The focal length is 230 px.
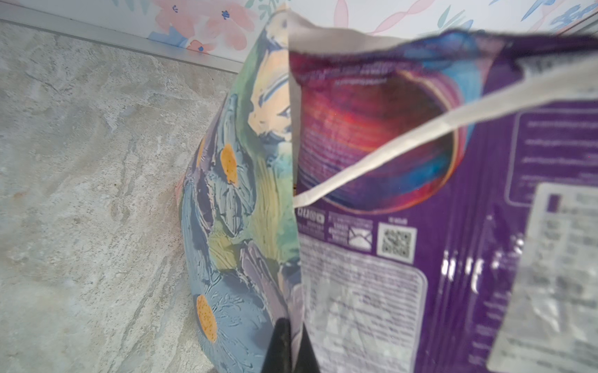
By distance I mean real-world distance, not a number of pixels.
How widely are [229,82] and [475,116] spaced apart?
0.39 meters

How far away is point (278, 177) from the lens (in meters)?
0.07

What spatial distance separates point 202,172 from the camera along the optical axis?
0.12m

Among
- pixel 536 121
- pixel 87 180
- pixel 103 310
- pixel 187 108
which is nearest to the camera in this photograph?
pixel 536 121

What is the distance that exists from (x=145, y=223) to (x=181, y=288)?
0.08 meters

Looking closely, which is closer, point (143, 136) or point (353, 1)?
point (143, 136)

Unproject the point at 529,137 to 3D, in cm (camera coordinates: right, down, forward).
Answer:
(6.4, -1.3, 6.7)

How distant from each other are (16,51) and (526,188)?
44.2 cm

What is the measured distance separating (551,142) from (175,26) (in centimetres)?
43.4

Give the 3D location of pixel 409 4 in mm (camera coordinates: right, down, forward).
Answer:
(190, -293, 418)

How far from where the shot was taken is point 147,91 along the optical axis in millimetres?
318

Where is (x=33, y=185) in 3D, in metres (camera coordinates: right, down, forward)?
(-0.270, -0.001, 0.231)

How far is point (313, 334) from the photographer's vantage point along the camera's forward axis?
0.13 metres

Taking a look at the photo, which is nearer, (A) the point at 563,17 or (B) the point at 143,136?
(B) the point at 143,136

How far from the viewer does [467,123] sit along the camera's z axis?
2.79 inches

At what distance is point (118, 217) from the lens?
0.860 feet

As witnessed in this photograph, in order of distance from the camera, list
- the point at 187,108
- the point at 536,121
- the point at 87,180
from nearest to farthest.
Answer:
the point at 536,121 < the point at 87,180 < the point at 187,108

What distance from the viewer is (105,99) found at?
0.29 meters

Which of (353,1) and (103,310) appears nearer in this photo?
(103,310)

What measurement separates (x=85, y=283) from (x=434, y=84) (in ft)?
1.08

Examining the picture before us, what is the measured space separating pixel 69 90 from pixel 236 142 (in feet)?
1.03

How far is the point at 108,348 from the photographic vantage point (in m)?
0.23

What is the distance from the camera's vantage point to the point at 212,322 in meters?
0.15
